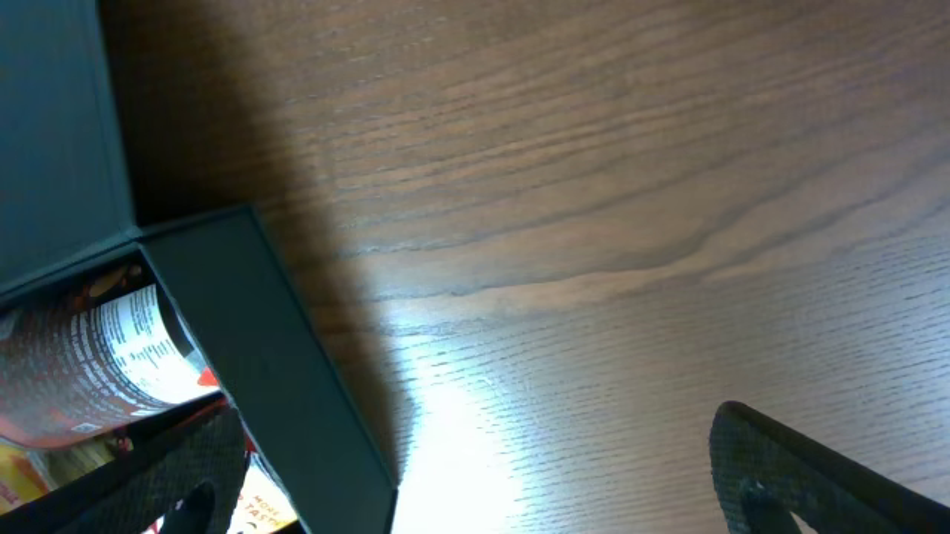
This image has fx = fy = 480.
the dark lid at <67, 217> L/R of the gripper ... left
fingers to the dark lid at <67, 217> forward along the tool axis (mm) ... 83
